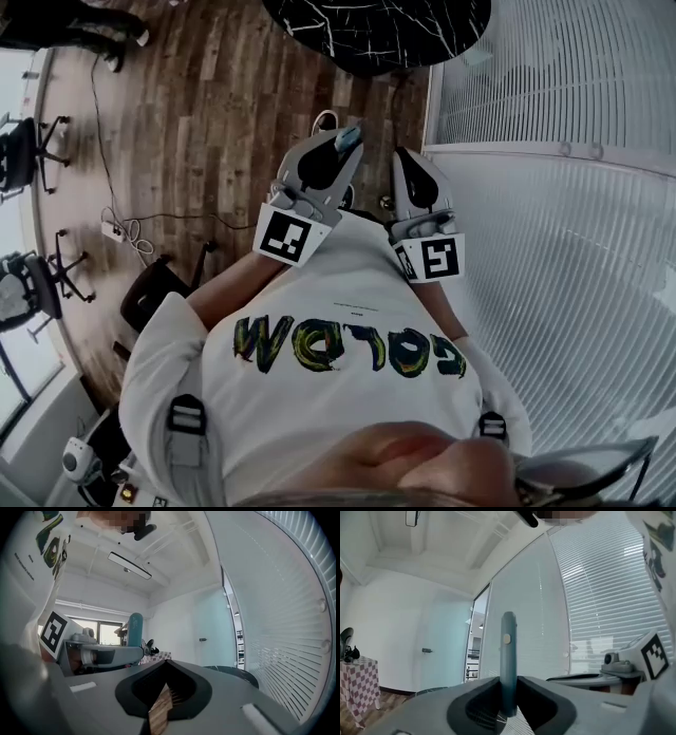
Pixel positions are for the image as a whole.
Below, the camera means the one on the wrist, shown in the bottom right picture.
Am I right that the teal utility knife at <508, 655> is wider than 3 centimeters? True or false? False.
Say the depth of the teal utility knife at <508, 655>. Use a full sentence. From the viewpoint of this photo, the teal utility knife at <508, 655> is 9.4 centimeters away.
